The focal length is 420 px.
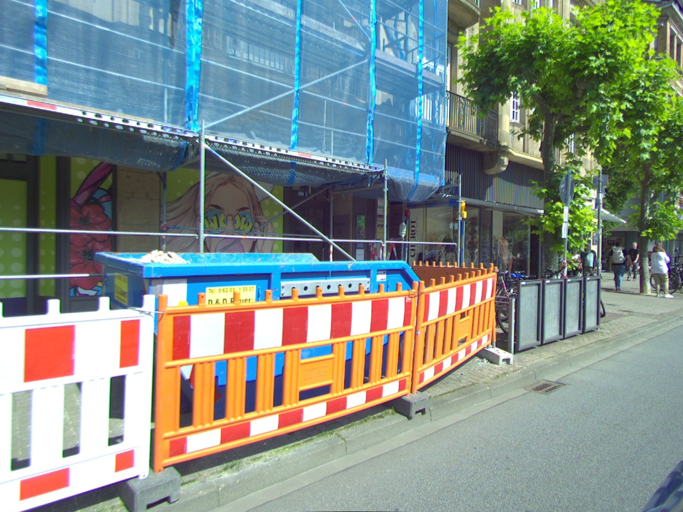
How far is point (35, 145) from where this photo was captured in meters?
4.65

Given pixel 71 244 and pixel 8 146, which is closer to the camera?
pixel 8 146

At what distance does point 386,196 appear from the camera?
23.8 feet

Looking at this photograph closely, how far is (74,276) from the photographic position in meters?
4.37

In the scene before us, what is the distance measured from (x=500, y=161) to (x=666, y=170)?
652 cm

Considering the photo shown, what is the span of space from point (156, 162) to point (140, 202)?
1.86 m

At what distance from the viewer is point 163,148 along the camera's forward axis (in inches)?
209

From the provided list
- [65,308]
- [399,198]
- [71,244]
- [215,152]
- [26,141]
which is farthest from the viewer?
[399,198]

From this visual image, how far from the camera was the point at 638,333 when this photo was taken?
749cm

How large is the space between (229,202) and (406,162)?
341 centimetres

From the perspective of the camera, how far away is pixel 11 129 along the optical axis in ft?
14.5

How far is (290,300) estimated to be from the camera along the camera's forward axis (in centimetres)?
365

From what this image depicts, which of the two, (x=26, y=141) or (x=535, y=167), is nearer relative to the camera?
(x=26, y=141)

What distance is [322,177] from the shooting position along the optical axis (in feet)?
22.3

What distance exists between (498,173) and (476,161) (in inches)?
51.0

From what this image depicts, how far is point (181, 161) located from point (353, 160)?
110 inches

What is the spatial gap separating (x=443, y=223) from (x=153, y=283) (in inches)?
437

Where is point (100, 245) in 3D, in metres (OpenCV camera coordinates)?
(-3.76, -0.17, 6.77)

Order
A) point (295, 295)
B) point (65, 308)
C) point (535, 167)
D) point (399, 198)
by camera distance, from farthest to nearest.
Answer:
point (535, 167) > point (399, 198) > point (295, 295) > point (65, 308)

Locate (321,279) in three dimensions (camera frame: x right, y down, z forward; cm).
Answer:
(-18, 21, 385)

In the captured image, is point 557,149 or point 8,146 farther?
point 557,149

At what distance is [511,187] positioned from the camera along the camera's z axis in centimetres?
1391

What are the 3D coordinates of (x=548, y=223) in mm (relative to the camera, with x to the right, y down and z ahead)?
(4565, -694, 9179)
